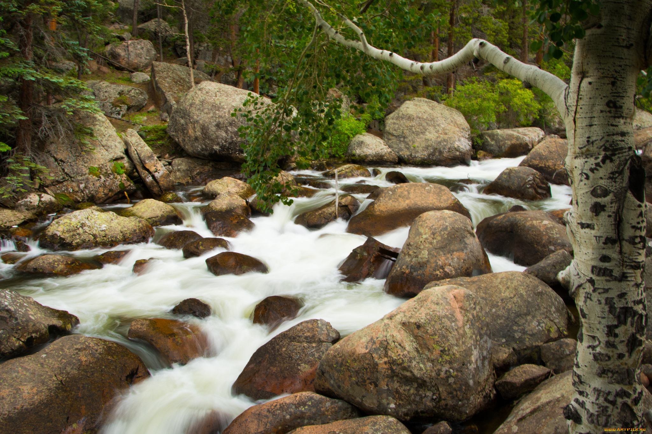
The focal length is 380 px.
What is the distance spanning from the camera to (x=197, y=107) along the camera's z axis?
14.0 m

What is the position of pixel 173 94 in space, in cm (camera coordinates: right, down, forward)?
(-816, -655, 2052)

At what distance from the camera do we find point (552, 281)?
5.84m

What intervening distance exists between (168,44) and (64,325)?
1102 inches

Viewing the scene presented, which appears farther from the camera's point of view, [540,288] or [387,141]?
[387,141]

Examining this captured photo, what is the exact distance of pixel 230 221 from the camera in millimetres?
9914

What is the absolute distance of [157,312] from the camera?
627 cm

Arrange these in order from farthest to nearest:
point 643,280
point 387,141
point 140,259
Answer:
point 387,141 > point 140,259 > point 643,280

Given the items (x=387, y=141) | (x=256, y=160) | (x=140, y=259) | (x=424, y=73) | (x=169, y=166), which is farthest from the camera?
(x=387, y=141)

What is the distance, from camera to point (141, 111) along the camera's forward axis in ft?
66.5

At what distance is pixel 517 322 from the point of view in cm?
461

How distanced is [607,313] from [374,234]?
22.9ft

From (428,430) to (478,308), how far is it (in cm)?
131

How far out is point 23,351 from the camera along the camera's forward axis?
470cm

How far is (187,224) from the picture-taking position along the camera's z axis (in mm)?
10445

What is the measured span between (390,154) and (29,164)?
1295 centimetres

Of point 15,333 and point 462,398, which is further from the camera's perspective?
point 15,333

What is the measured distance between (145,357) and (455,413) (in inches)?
152

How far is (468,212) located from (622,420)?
750 cm

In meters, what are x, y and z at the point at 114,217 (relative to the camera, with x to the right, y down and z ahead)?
(-5.11, 0.00, 9.30)

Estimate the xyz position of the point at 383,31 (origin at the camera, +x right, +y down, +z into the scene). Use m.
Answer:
(0.65, -2.10, 4.35)

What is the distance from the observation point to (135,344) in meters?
5.22

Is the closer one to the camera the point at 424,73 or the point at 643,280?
the point at 643,280
